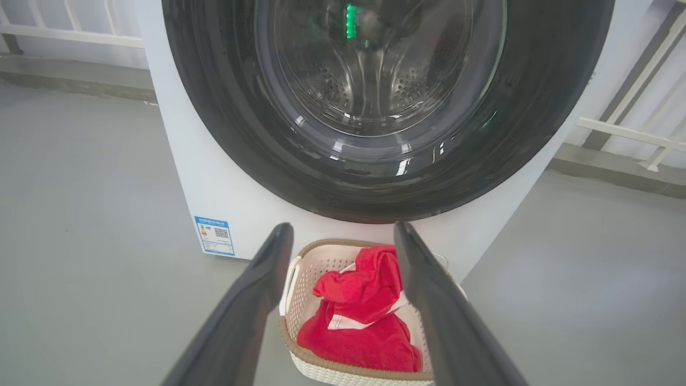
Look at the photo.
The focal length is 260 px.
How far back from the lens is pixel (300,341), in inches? about 17.1 inches
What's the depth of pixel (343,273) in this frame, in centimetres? about 44.1 centimetres
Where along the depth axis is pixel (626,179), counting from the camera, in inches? about 43.5 inches
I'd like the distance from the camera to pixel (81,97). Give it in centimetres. about 108.0 centimetres
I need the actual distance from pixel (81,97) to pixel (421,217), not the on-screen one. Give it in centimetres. about 149.2 centimetres
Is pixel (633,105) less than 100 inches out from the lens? yes
